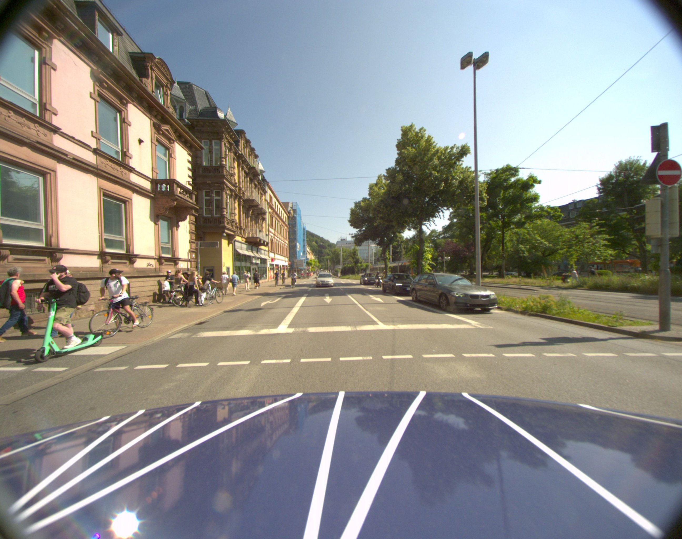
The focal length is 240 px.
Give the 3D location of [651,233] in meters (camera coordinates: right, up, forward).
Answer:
(6.97, 0.88, 5.40)

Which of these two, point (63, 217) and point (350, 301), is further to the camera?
point (350, 301)

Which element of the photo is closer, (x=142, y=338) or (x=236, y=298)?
(x=142, y=338)

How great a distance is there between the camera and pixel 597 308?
32.6 ft

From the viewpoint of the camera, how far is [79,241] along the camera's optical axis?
8.53 m

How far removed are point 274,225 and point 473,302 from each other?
38802mm

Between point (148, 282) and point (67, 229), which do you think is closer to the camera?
point (67, 229)

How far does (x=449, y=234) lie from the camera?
68.7m

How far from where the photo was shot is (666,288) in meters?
13.5

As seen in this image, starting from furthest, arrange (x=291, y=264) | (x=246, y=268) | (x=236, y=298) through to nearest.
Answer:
(x=291, y=264)
(x=246, y=268)
(x=236, y=298)

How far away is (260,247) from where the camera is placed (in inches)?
1303

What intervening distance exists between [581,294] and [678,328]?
10039 mm

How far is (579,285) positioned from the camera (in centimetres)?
1834

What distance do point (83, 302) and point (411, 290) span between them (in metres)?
11.6

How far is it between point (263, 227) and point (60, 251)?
1142 inches

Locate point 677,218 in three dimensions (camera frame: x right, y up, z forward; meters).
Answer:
(41.74, 6.69, 29.83)

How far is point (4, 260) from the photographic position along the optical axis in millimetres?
6389

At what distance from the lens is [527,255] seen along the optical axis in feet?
179

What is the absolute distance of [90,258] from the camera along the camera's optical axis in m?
8.94

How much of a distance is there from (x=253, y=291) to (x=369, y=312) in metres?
14.3

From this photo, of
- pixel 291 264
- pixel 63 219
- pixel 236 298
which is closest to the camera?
pixel 63 219

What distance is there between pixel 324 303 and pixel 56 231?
1004 cm

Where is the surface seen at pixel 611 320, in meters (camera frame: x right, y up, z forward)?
(7.97, -1.42, 7.09)
